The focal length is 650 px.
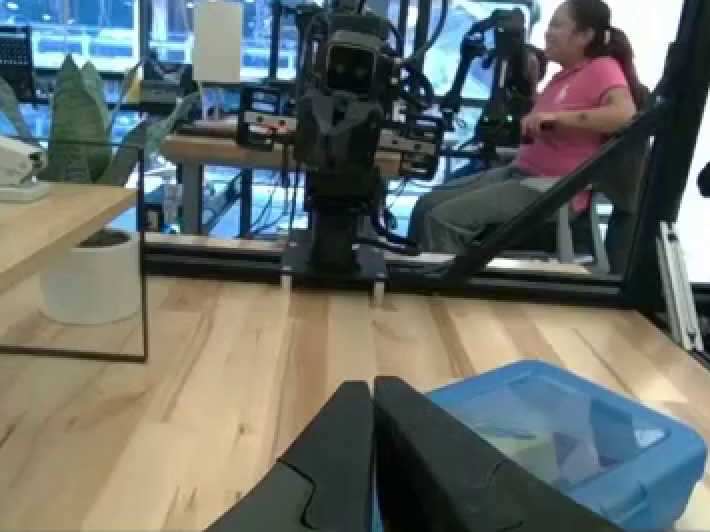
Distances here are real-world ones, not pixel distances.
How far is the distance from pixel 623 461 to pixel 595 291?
0.447m

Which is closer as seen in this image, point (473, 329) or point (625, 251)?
point (473, 329)

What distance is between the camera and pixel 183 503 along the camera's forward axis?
36.9 cm

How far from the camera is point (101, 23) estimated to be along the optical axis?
13.014ft

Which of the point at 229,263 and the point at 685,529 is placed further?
the point at 229,263

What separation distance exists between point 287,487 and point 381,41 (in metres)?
0.598

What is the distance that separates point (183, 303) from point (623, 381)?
17.15 inches

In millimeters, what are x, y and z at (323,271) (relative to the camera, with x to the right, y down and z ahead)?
(-38, 6, 750)

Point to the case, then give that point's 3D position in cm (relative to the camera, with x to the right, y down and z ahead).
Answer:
(567, 437), at (12.6, 10.2, 39.1)

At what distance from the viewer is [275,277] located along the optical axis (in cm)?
76.3

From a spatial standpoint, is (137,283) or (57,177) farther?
(137,283)

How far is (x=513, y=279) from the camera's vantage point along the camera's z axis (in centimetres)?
80.1

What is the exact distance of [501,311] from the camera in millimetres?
750

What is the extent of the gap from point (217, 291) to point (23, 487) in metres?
0.374

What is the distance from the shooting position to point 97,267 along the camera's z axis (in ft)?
1.912

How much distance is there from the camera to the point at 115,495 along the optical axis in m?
0.368

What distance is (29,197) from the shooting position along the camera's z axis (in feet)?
1.367

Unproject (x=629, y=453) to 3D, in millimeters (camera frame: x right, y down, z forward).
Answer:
(157, 108, 378)
